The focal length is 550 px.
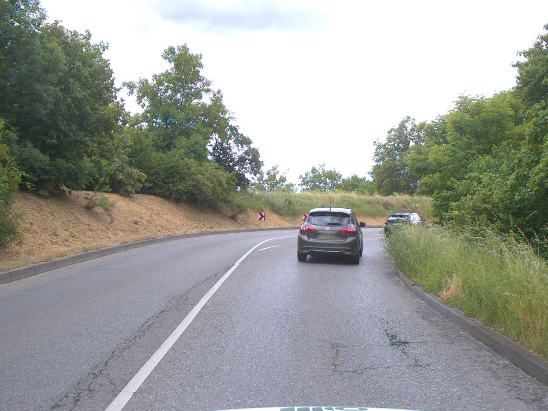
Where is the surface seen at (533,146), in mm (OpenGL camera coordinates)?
(5398, 1182, -11306)

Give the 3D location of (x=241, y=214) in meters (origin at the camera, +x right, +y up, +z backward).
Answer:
(-2.13, -0.57, -37.18)

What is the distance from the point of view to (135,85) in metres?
40.1

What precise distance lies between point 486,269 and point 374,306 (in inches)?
81.0

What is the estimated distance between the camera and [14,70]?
720 inches

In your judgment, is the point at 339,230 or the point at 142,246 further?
the point at 142,246

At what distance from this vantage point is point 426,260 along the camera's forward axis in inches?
421

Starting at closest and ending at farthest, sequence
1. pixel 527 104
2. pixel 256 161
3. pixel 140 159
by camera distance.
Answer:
pixel 527 104
pixel 140 159
pixel 256 161

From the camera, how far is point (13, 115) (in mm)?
20713

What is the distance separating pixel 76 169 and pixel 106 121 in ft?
7.51

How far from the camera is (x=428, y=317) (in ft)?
26.1

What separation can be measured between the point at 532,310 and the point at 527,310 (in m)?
0.05

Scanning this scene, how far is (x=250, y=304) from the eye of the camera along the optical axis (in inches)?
339

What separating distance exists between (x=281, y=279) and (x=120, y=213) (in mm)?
14886

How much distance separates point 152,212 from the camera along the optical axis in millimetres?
28060

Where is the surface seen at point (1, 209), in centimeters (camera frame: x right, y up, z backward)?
(-556, -8, -1153)

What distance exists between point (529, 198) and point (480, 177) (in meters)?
2.45

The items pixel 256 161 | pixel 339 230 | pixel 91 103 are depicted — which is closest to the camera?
pixel 339 230

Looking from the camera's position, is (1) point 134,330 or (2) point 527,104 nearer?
(1) point 134,330

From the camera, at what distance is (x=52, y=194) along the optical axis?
2157cm

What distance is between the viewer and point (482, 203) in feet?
39.6

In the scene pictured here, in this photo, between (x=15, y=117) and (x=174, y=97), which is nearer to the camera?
(x=15, y=117)

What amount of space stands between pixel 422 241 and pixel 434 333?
17.0 ft
